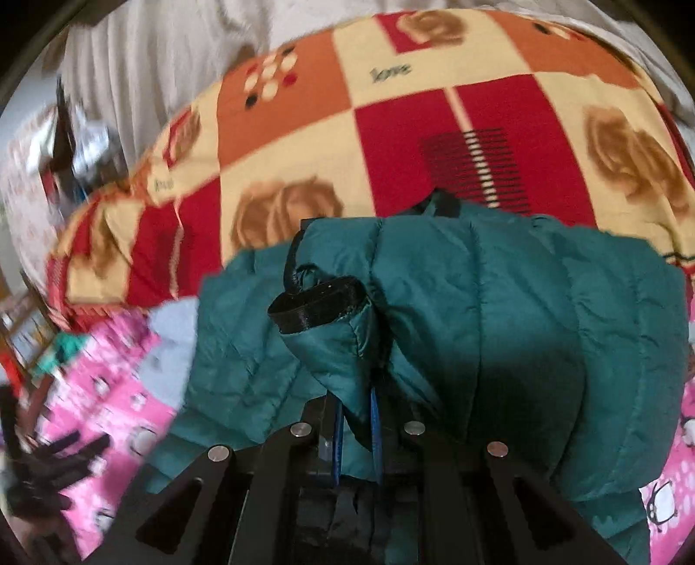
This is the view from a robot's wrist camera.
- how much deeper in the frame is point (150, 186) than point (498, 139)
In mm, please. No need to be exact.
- by 225 mm
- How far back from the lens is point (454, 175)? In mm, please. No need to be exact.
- The camera is 266 mm from point (454, 175).
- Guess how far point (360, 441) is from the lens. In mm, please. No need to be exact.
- 100 mm or so.
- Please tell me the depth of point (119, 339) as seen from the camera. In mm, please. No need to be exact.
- Roughly 406 mm from the viewpoint.
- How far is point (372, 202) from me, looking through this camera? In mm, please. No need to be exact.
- The camera is 305 mm from point (372, 202).
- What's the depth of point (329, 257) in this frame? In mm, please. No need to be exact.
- Maybe 132 mm.
